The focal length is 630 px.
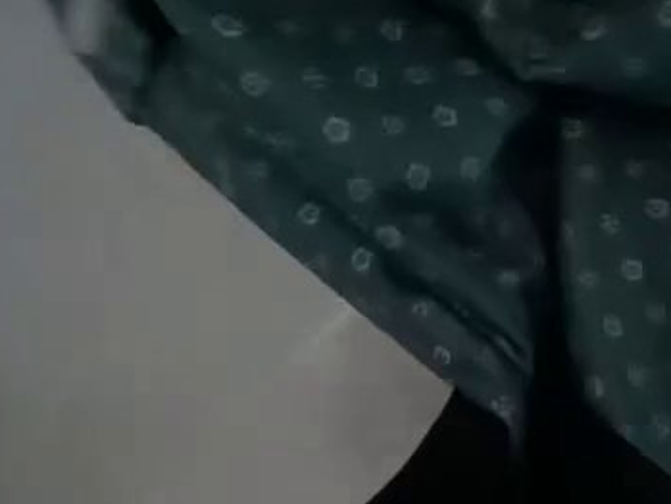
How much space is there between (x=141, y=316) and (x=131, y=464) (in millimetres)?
35

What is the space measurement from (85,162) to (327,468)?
0.293ft

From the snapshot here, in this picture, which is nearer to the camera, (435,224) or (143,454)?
(435,224)

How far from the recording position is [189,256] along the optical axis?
0.479 ft

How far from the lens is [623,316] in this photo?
0.329 feet

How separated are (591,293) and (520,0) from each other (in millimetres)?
52

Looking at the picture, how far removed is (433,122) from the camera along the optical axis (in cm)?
11.0

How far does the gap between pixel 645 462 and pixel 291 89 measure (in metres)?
0.085

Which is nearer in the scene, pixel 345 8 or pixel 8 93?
pixel 345 8

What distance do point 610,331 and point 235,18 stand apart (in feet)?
0.286

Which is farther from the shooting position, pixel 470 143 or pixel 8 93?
pixel 8 93

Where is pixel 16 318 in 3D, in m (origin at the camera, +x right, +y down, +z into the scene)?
(-0.075, 0.016, 0.163)

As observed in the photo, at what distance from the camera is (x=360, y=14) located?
11.6cm

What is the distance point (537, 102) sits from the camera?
107 mm

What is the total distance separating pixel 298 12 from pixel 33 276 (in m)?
0.092

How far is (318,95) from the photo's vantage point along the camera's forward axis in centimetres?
11.5

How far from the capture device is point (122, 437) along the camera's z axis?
153 millimetres

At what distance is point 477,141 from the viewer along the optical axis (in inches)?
4.24

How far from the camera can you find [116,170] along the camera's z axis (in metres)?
0.153

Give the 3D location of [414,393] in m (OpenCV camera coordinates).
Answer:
(0.017, 0.029, 0.128)

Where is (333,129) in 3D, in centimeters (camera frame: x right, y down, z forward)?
(0.0, -2.2, 11.4)
